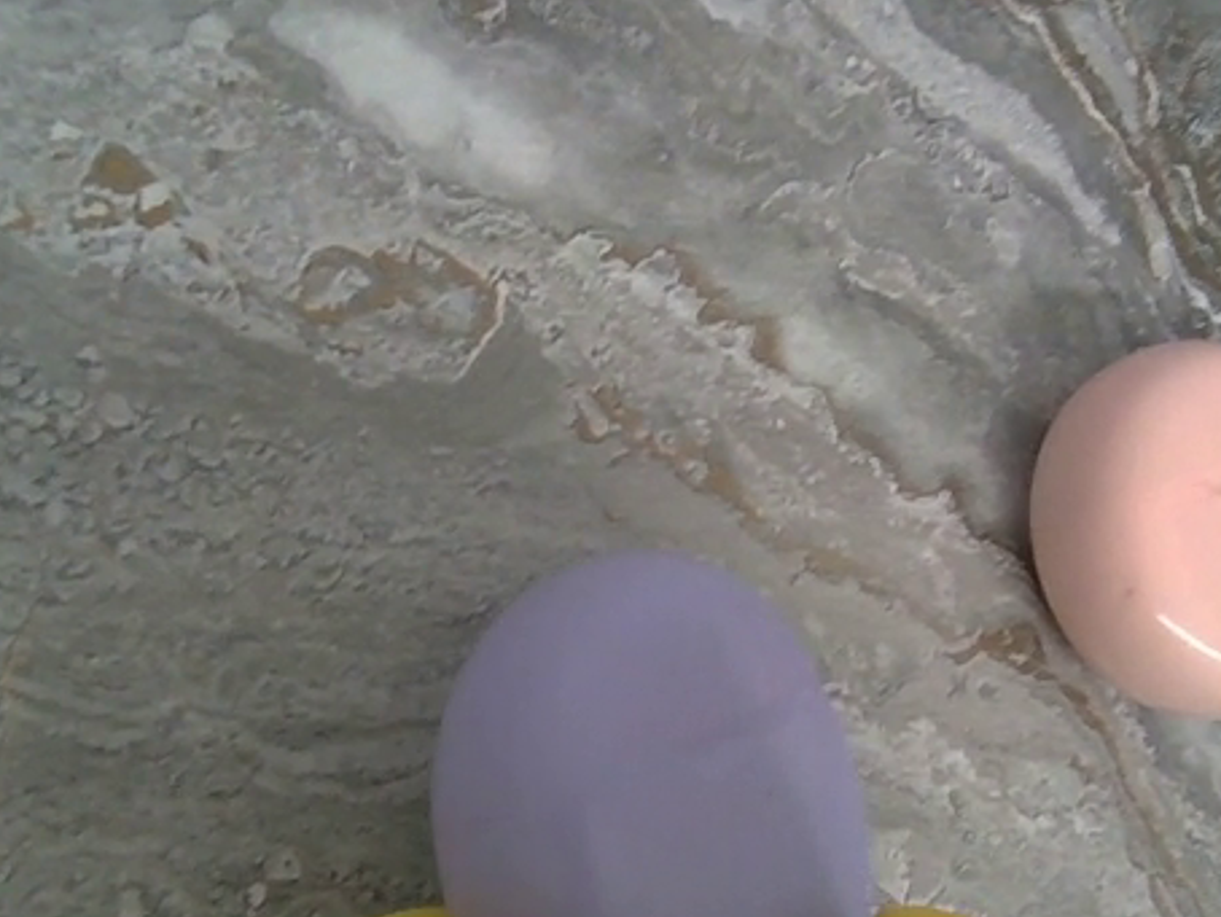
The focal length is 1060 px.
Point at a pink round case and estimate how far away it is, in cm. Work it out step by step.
Pixel: (1203, 566)
Edge pixels: (1200, 342), (1200, 716)
Apparent size = 716 - 342 = 374 px
Actual size ≈ 4.8 cm
Depth = focal length * actual size / apparent size = 1060 * 4.8 / 374 = 13.6 cm
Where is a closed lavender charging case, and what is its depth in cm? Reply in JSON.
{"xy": [652, 853], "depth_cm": 7.8}
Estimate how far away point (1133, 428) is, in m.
0.129
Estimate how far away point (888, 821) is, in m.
0.128
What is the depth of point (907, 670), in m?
0.132
